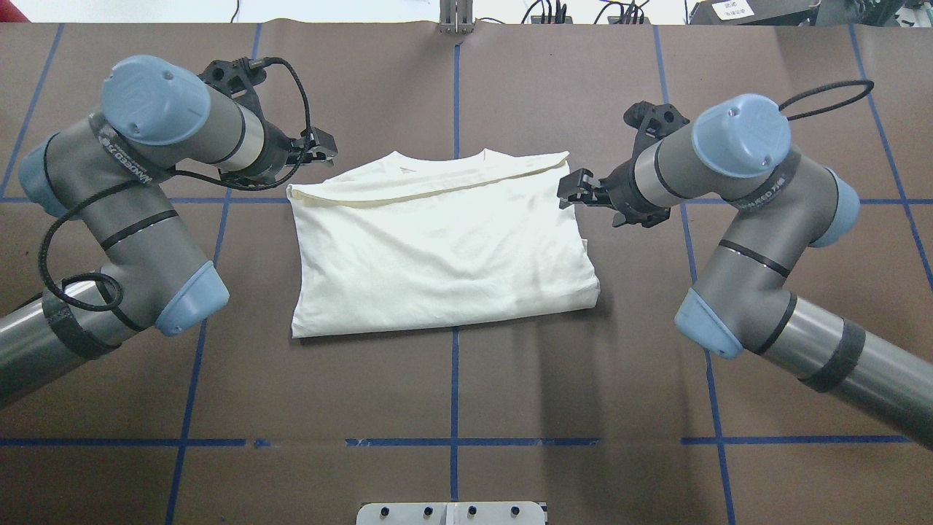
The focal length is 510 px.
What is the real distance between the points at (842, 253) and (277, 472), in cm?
97.5
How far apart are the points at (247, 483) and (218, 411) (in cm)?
11.5
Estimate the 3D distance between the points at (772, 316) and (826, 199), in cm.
12.7
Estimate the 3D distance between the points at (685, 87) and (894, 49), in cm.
45.4
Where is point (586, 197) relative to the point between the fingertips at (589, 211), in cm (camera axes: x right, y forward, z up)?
-2.1, -7.3, 1.2
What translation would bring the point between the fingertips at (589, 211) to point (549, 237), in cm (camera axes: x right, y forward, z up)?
-4.9, 7.3, -3.5
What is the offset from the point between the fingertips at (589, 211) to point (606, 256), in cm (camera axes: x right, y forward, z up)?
5.0, 8.6, -6.7
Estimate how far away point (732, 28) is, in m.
1.041
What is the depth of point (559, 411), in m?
0.773
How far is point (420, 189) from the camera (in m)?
0.889
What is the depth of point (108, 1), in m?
1.198
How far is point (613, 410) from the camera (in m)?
0.775
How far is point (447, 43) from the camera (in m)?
1.024
